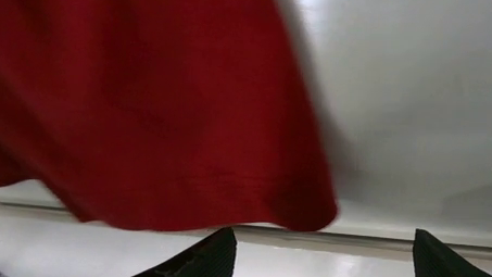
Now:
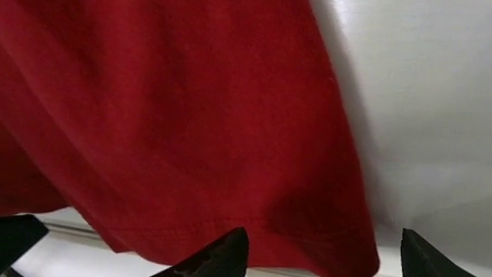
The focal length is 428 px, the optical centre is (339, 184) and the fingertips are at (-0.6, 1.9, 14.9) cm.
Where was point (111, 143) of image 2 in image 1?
[64, 101]
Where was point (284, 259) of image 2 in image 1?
[246, 212]
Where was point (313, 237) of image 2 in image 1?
[273, 187]
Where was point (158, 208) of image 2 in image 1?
[118, 169]
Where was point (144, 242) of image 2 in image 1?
[108, 207]
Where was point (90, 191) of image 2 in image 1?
[47, 156]
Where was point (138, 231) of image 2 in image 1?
[100, 196]
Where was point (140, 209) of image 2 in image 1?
[101, 172]
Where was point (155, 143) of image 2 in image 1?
[112, 100]
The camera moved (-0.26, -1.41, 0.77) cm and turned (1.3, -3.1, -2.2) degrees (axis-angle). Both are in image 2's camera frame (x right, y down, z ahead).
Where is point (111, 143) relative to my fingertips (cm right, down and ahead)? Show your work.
Match in image 1: (64, 101)
Lens distortion: small
Without the rotation = (64, 101) rotated by (-1.3, 3.1, 2.2) degrees = (100, 104)
Disparity in y = 104 - 143 = -39 px
Pixels from centre = 104 - 184 = -80 px
Depth = (focal length · move down - pixels from centre · move ahead) / disparity = (428 · (-1.41) - (-80) · 0.77) / (-39) = (-603.48 - (-61.6)) / (-39) = -541.88 / (-39) = 13.9 cm
Right of the camera = (x - centre x) · depth / focal length = (111 - 339) · 13.9 / 428 = -7.4 cm
Down from the camera = (y - centre y) · depth / focal length = (143 - 184) · 13.9 / 428 = -1.3 cm
From the fingertips = (right, down, depth) - fingertips = (-7.4, -1.3, 13.9) - (-0.6, 1.9, 14.9) = (-6.8, -3.2, -1.0) cm
Between the fingers? no
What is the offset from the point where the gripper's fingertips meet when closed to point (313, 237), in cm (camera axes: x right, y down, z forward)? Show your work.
Match in image 1: (273, 187)
Lens distortion: small
Without the rotation = (273, 187) rotated by (-1.3, 3.1, 2.2) degrees = (296, 195)
Disparity in y = 195 - 237 = -42 px
Pixels from centre = 195 - 184 = 11 px
Depth = (focal length · move down - pixels from centre · move ahead) / disparity = (428 · (-1.41) - 11 · 0.77) / (-42) = (-603.48 - 8.47) / (-42) = -611.95 / (-42) = 14.6 cm
Right of the camera = (x - centre x) · depth / focal length = (313 - 339) · 14.6 / 428 = -0.9 cm
Down from the camera = (y - centre y) · depth / focal length = (237 - 184) · 14.6 / 428 = 1.8 cm
From the fingertips = (right, down, depth) - fingertips = (-0.9, 1.8, 14.6) - (-0.6, 1.9, 14.9) = (-0.3, -0.1, -0.3) cm
Between the fingers? yes
